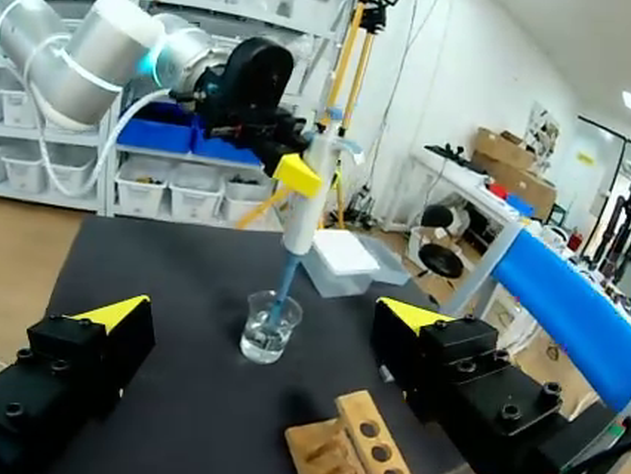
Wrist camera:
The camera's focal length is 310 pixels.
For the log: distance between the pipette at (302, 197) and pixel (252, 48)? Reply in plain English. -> That's roughly 15.1 centimetres.
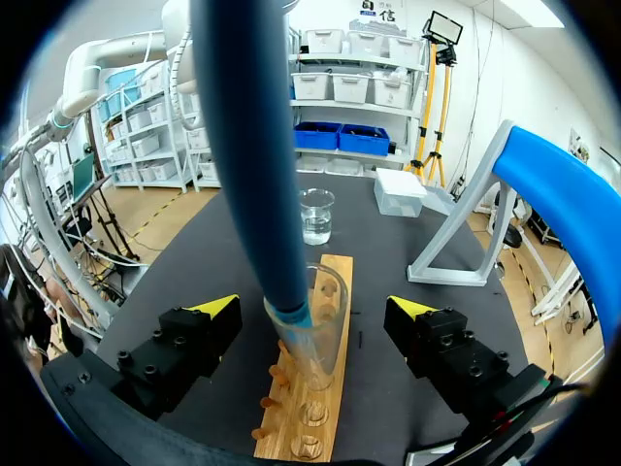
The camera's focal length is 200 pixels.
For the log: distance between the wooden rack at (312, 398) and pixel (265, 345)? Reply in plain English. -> That's roughly 12.8 centimetres.
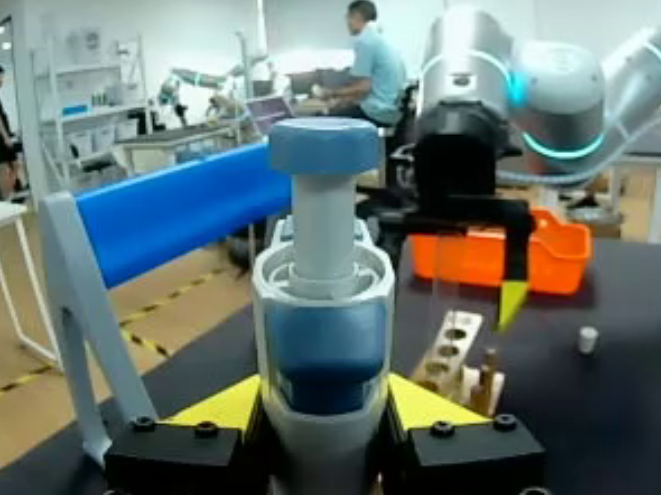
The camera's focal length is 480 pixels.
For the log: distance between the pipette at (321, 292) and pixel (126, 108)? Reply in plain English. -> That's roughly 511.0 centimetres.
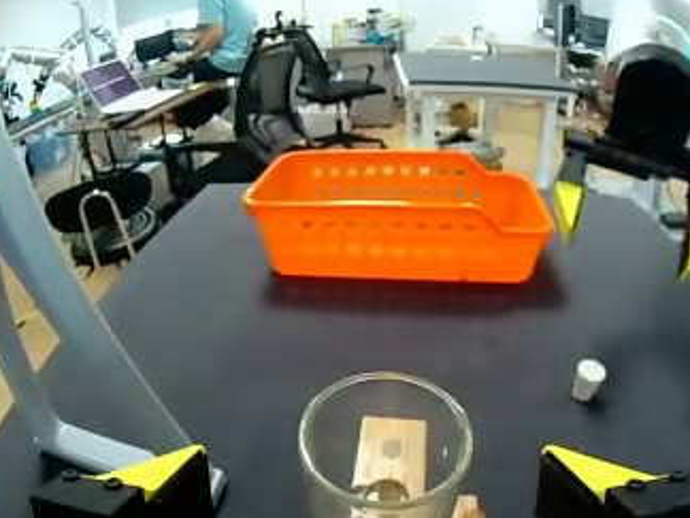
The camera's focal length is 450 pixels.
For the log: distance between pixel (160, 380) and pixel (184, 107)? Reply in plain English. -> That's roughly 227.5 centimetres.
